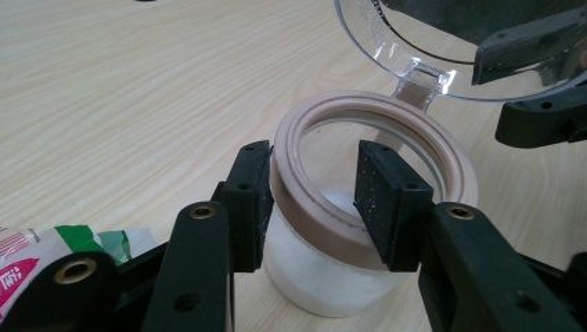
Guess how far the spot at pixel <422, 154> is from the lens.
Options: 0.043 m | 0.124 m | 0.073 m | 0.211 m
0.124 m
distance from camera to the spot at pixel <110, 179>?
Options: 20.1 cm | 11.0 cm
20.1 cm
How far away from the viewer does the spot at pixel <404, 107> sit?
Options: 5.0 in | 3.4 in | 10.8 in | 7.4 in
5.0 in
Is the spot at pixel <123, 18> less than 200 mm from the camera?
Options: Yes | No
No
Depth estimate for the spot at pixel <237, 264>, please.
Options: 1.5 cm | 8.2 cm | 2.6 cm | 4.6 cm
8.2 cm
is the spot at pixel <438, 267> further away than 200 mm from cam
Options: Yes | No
No
